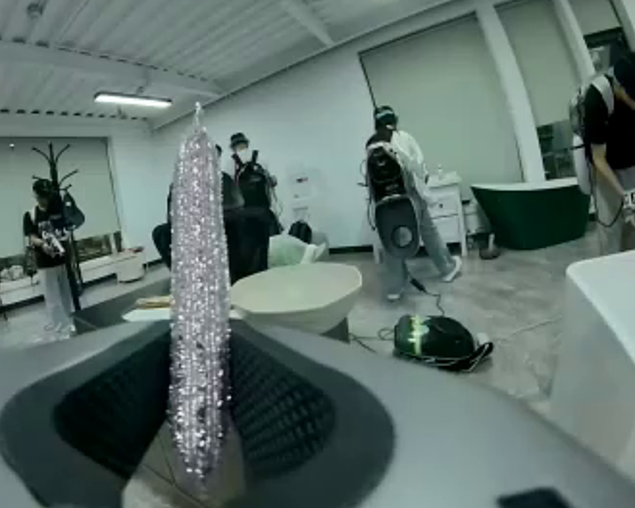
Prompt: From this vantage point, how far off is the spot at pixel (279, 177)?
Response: around 418 centimetres

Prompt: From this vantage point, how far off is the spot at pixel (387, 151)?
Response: around 195 centimetres

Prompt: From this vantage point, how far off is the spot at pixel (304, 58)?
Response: around 338 centimetres

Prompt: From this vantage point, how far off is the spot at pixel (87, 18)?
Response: around 137 centimetres

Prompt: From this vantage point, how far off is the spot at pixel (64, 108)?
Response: around 279 centimetres

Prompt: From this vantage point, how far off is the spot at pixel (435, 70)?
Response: around 320 centimetres

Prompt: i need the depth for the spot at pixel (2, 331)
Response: around 196 centimetres

